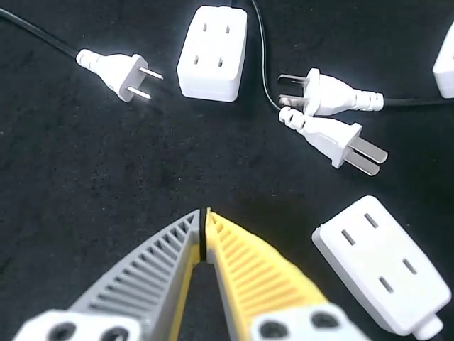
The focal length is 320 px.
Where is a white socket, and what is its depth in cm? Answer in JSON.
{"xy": [211, 53], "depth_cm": 15.7}
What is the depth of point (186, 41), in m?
0.161
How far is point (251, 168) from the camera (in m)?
0.162
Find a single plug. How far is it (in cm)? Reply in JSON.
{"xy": [117, 71], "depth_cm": 16.8}
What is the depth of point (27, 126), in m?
0.176
